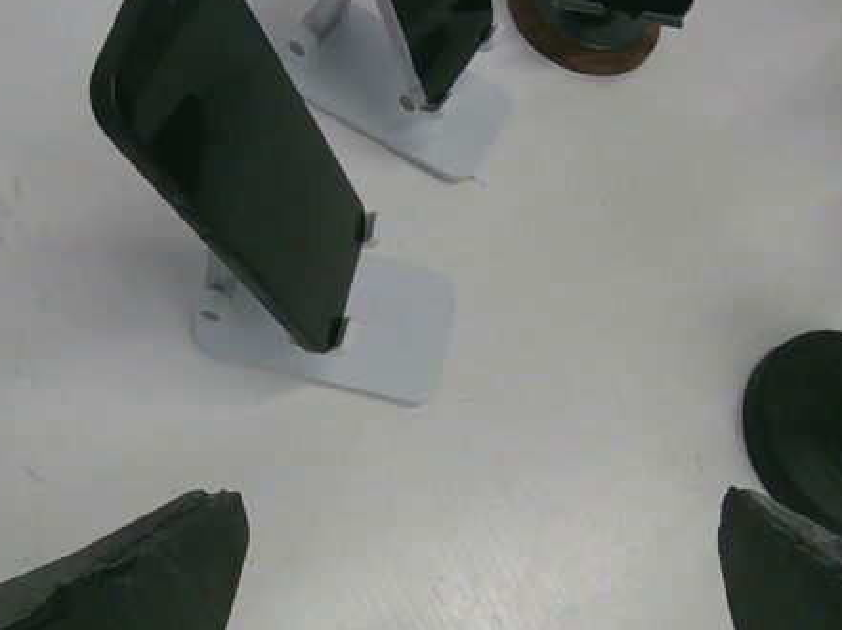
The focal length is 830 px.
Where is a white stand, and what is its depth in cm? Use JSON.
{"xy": [352, 75], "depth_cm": 41.3}
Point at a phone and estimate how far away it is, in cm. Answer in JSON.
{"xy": [201, 111], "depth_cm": 22.3}
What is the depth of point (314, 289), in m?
0.30
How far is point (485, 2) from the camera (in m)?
0.38
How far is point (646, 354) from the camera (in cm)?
41.1
